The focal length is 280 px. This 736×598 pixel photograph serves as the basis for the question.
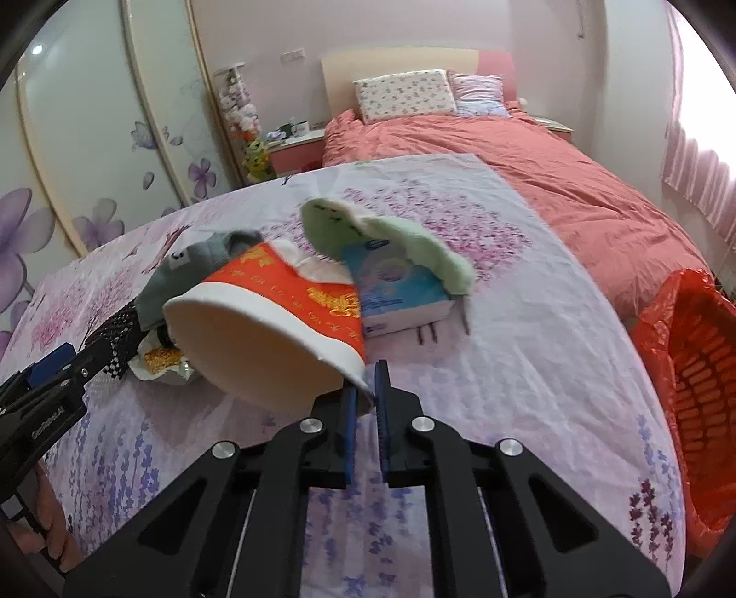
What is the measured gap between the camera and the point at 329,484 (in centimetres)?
6.5

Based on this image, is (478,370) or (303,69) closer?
(478,370)

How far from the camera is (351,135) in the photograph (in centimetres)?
138.9

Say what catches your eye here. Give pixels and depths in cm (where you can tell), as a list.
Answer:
- counter (529, 331): 15.0 cm
- red bin (689, 368)
- red paper cup (270, 318): 9.0 cm

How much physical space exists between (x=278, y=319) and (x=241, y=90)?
2.22 meters

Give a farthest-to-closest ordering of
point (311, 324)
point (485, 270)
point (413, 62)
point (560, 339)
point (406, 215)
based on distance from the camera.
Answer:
point (413, 62) > point (406, 215) > point (485, 270) > point (560, 339) > point (311, 324)

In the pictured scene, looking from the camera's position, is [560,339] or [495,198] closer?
[560,339]

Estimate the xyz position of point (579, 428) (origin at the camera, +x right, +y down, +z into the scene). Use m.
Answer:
(0.108, 0.065, 0.103)

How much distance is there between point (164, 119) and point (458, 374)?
1871mm

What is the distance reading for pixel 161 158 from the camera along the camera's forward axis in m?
1.13

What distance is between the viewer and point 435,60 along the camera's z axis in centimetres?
148.8

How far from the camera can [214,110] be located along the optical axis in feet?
5.22

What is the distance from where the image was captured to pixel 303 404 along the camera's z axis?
122 mm

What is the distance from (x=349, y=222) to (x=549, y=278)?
146 millimetres

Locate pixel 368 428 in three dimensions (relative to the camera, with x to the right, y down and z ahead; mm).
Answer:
(1, 62, 129)

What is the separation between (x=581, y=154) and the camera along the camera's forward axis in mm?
1072

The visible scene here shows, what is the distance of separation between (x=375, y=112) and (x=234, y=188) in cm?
127.9

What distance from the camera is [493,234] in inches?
8.56
